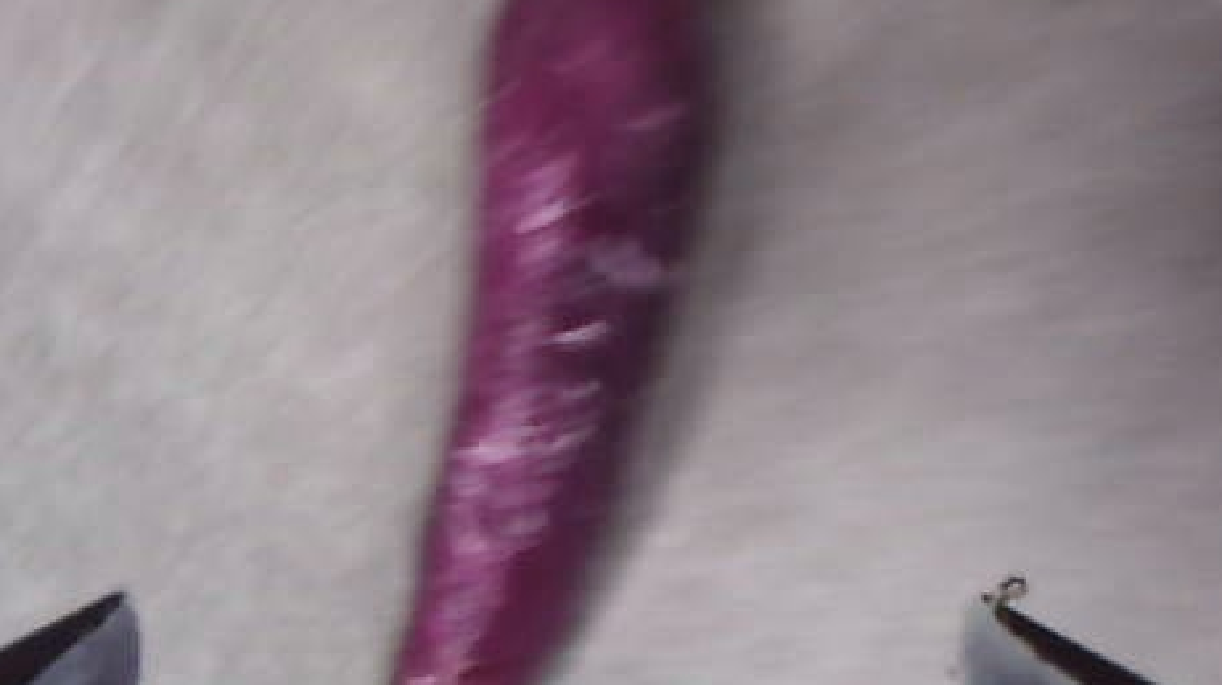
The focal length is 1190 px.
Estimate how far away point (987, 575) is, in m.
0.23
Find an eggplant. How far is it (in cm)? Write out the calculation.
Position in the image: (556, 361)
Edge pixels: (460, 359), (651, 389)
Span in the image = √((651 - 460)² + (389 - 359)²) = 193 px
Physical span ≈ 3.5 cm
Distance from the camera = focal length × physical span / span in the image = 1190 × 3.5 / 193 = 21.6 cm
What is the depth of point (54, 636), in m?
0.12
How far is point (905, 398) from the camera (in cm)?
22.2
